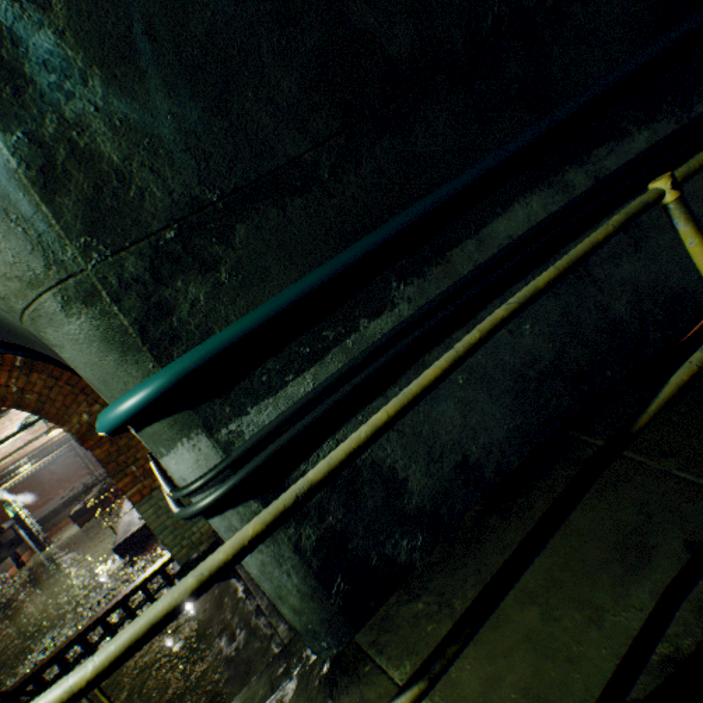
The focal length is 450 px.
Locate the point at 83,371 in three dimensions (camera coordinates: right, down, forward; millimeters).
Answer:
(-1269, 93, 2103)

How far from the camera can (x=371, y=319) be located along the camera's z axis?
2.58 metres

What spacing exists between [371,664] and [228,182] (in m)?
2.44

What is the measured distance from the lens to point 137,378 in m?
2.09

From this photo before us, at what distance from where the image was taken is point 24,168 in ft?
5.90

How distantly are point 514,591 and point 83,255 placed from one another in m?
2.42

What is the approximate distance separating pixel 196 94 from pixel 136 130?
1.13 ft

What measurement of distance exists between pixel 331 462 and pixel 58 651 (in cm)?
719

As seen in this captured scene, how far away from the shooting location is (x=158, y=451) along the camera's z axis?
2.18 metres

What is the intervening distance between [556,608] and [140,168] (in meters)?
2.59

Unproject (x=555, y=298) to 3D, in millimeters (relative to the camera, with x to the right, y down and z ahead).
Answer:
(1309, -342, 2895)

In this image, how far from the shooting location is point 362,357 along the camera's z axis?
8.13ft

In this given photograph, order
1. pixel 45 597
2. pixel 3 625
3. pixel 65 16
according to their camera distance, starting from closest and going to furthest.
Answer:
1. pixel 65 16
2. pixel 3 625
3. pixel 45 597

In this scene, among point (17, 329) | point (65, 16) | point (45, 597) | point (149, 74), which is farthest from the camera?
point (45, 597)

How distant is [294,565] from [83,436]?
5.10 metres

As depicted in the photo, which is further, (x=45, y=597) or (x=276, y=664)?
(x=45, y=597)

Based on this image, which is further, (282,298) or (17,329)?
(17,329)

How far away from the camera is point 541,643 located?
1735 mm

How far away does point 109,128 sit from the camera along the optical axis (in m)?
1.93

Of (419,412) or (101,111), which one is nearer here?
(101,111)

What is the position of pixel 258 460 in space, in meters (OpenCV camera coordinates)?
(-0.46, 0.53, 2.20)

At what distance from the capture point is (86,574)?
37078 millimetres

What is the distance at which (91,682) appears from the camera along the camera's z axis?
0.78 meters
